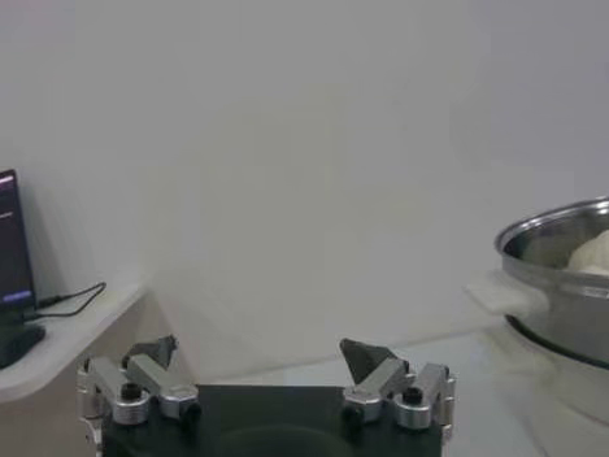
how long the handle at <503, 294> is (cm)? 6.6 centimetres.
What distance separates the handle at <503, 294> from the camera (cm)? 37.2 centimetres.
